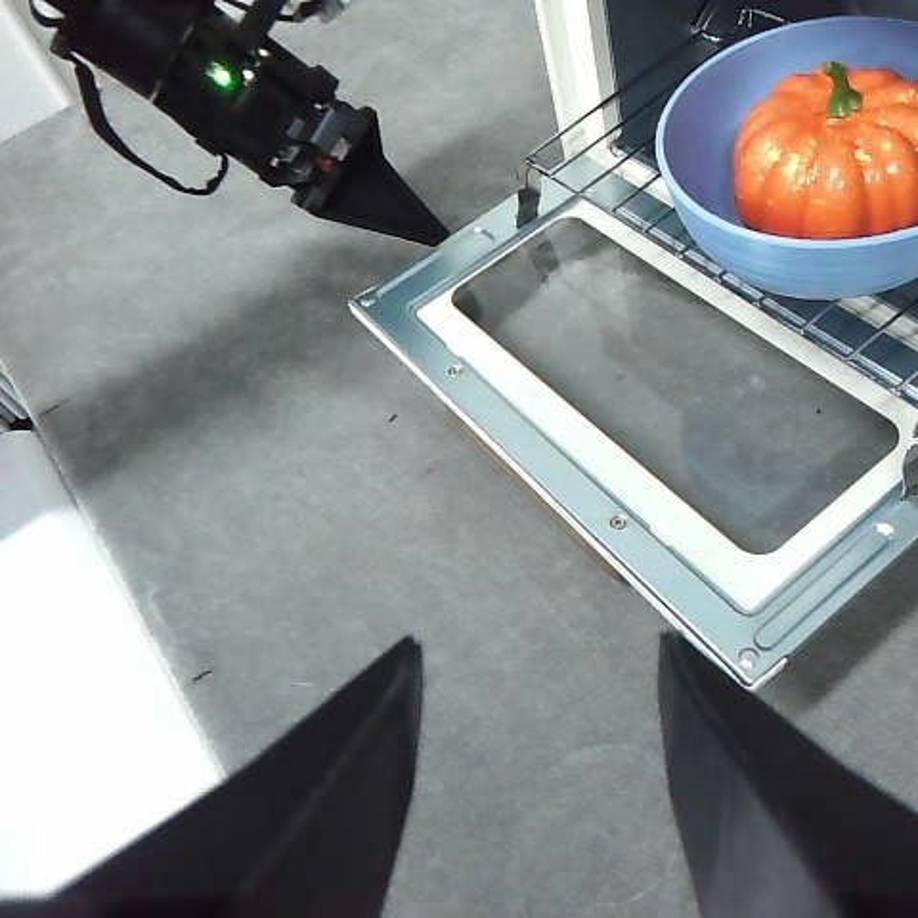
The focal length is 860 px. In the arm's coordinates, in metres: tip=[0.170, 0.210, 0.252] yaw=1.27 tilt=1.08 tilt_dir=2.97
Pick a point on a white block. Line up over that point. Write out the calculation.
White block: pixel (43, 710)
Where the gripper would land: below the picture
Offset right in the picture ~ -0.276 m
Offset up in the picture ~ 0.105 m
Picture right, in the arm's axes = (cos(yaw), sin(yaw)) = (cos(1.27), sin(1.27)) = (0.296, 0.955)
Picture up, in the arm's axes = (-sin(yaw), cos(yaw)) = (-0.955, 0.296)
Move = offset right * picture right + offset up * picture up = -0.276 * (0.296, 0.955) + 0.105 * (-0.955, 0.296) = (-0.182, -0.233) m
Target = tip + move = (0.170, 0.210) + (-0.182, -0.233) = (-0.012, -0.023) m
Length of the move = sqrt((-0.182)**2 + (-0.233)**2) = 0.296 m
Lined up before moving (within 0.02 m)? 0.296 >= 0.02, so no
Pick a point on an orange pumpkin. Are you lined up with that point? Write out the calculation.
Orange pumpkin: pixel (844, 155)
Where the gripper would land: below the picture
Offset right in the picture ~ 0.093 m
Offset up in the picture ~ 0.226 m
Picture right, in the arm's axes = (cos(yaw), sin(yaw)) = (cos(1.27), sin(1.27)) = (0.296, 0.955)
Picture up, in the arm's axes = (-sin(yaw), cos(yaw)) = (-0.955, 0.296)
Move = offset right * picture right + offset up * picture up = 0.093 * (0.296, 0.955) + 0.226 * (-0.955, 0.296) = (-0.188, 0.156) m
Target = tip + move = (0.170, 0.210) + (-0.188, 0.156) = (-0.018, 0.366) m
Length of the move = sqrt((-0.188)**2 + 0.156**2) = 0.244 m
Lined up (within 0.02 m)? 0.244 >= 0.02, so no
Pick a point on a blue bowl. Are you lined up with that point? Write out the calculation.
Blue bowl: pixel (750, 238)
Where the gripper would land: below the picture
Offset right in the picture ~ 0.057 m
Offset up in the picture ~ 0.201 m
Picture right, in the arm's axes = (cos(yaw), sin(yaw)) = (cos(1.27), sin(1.27)) = (0.296, 0.955)
Picture up, in the arm's axes = (-sin(yaw), cos(yaw)) = (-0.955, 0.296)
Move = offset right * picture right + offset up * picture up = 0.057 * (0.296, 0.955) + 0.201 * (-0.955, 0.296) = (-0.175, 0.114) m
Target = tip + move = (0.170, 0.210) + (-0.175, 0.114) = (-0.005, 0.324) m
Length of the move = sqrt((-0.175)**2 + 0.114**2) = 0.209 m
Lined up (within 0.02 m)? 0.209 >= 0.02, so no
